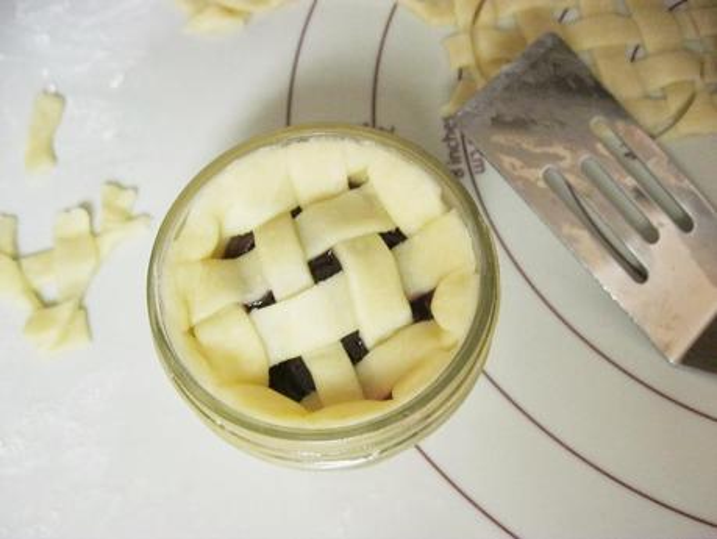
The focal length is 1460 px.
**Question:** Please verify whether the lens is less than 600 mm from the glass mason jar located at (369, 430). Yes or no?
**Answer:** Yes

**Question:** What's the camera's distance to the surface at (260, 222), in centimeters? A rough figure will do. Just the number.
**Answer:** 36

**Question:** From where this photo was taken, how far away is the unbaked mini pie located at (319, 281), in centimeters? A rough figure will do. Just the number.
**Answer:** 35

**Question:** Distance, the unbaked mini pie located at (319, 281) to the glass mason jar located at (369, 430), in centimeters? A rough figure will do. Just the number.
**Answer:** 5

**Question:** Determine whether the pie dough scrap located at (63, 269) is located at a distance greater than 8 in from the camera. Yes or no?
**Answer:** Yes

